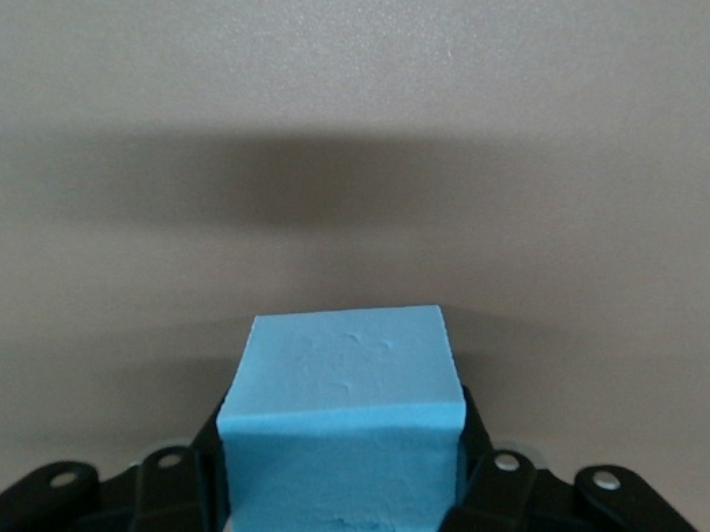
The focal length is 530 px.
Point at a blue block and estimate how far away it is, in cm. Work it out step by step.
Position in the image: (341, 416)
Edge pixels: (218, 418), (464, 418)
Apparent size = 464 - 218 = 246 px
True size ~ 5.7 cm
Distance from the camera = focal length * true size / apparent size = 530 * 5.7 / 246 = 12.3 cm
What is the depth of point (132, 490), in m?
0.109
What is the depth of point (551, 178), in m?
0.167
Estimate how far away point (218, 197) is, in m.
0.161
